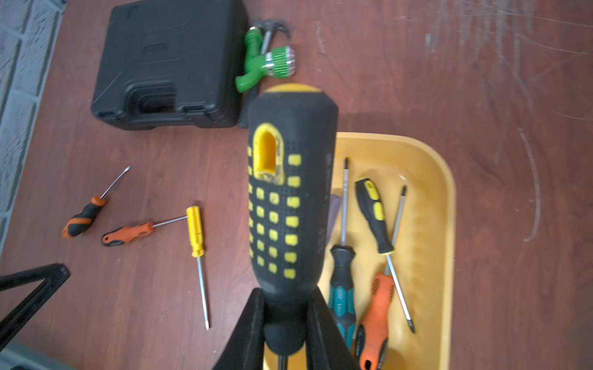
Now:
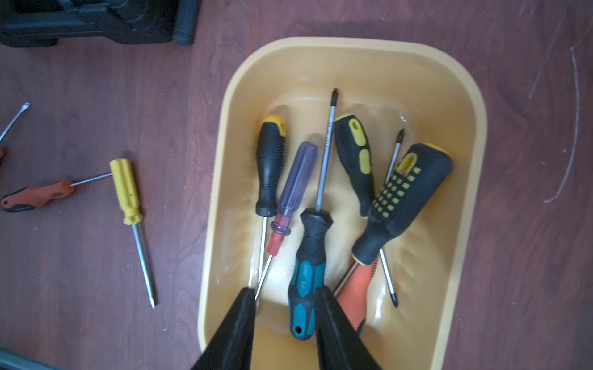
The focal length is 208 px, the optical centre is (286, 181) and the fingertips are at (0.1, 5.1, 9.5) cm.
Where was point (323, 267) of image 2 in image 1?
[352, 292]
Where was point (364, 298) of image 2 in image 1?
[385, 321]
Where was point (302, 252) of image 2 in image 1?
[335, 279]
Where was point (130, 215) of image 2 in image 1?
[197, 250]
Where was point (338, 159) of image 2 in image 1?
[358, 209]
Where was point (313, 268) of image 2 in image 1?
[346, 292]
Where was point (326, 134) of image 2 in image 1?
[343, 188]
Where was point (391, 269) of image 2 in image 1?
[407, 298]
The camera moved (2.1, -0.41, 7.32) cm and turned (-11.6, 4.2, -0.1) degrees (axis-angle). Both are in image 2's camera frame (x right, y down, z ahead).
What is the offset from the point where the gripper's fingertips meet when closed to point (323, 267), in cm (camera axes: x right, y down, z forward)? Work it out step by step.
Match in image 1: (352, 292)
Lens distortion: small, but non-square pixels can throw off triangulation
Depth ≈ 17.8 cm
Right of the camera ≈ 3.2 cm
Down from the camera ≈ 6.9 cm
Offset = (right, down, depth) − fingertips = (3.2, 6.9, 17.8) − (0.1, 5.1, 9.5) = (3.1, 1.8, 8.3) cm
Between the fingers? no
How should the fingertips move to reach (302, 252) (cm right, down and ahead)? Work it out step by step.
Match in image 1: (335, 279)
Lens distortion: small, but non-square pixels can throw off triangulation
Depth ≈ 17.9 cm
Right of the camera ≈ 1.4 cm
Down from the camera ≈ 5.7 cm
Offset = (right, down, depth) − fingertips = (1.4, 5.7, 17.9) − (0.1, 5.1, 9.5) = (1.3, 0.6, 8.4) cm
Between the fingers? no
